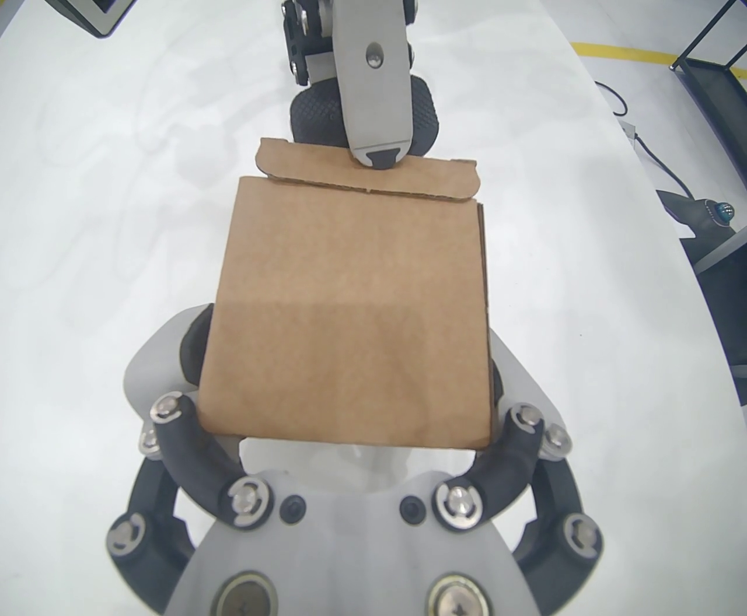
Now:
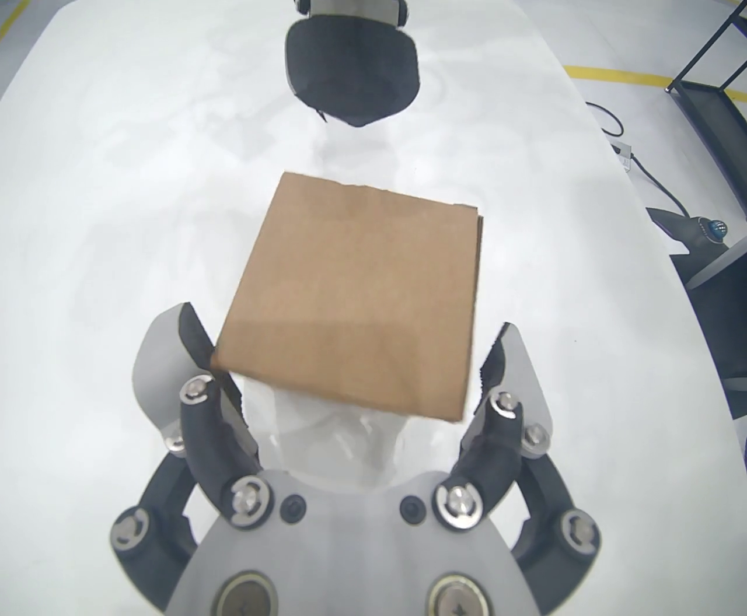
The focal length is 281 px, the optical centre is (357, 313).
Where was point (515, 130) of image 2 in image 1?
[518, 110]
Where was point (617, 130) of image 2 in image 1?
[621, 110]
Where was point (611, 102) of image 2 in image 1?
[615, 80]
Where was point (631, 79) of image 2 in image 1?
[635, 57]
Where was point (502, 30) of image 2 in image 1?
[503, 3]
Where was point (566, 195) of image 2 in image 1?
[572, 179]
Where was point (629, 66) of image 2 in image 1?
[633, 43]
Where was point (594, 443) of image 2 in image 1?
[597, 439]
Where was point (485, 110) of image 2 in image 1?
[486, 88]
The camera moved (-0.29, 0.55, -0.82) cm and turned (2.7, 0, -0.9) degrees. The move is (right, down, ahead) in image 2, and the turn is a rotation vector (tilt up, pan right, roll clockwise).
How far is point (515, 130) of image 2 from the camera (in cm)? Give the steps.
In image 1: (518, 110)
Lens distortion: too large to triangulate
Estimated depth ≈ 25.0 cm
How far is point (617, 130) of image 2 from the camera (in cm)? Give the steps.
In image 1: (621, 110)
Lens distortion: too large to triangulate
Estimated depth ≈ 110.7 cm
